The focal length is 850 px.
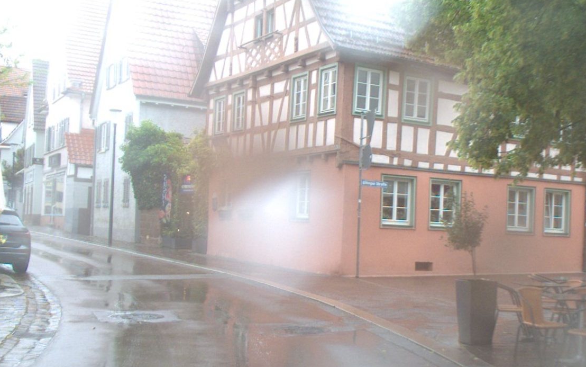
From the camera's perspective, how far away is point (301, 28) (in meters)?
23.4

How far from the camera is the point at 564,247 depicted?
24.6 metres

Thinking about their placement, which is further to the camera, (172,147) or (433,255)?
(172,147)

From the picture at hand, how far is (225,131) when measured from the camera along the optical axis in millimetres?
27987

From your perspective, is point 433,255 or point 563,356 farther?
point 433,255

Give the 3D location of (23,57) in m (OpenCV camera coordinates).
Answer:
(-5.01, -2.23, 16.46)

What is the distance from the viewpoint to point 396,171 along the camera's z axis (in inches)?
864

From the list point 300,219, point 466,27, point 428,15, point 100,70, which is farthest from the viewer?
point 100,70

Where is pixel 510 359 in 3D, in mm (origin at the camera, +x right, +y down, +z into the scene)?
(2382, 1844, 9177)

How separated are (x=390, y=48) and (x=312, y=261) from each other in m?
5.65

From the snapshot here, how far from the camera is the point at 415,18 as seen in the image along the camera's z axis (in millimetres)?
14507

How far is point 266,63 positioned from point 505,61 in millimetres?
15239

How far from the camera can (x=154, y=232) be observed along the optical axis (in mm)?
33923

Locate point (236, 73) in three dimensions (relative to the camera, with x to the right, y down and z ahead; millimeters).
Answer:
(-1737, -3268, 26975)

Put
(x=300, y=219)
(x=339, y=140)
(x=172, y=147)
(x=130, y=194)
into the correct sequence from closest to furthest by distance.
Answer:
1. (x=339, y=140)
2. (x=300, y=219)
3. (x=172, y=147)
4. (x=130, y=194)

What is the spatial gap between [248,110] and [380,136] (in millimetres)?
5841

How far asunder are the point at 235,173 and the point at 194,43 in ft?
43.0

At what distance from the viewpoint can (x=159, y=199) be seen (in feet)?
109

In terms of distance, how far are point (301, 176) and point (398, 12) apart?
379 inches

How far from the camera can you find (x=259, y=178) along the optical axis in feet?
84.5

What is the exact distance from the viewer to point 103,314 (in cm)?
1302

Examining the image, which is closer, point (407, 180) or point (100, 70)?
point (407, 180)

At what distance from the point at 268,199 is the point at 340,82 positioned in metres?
4.96
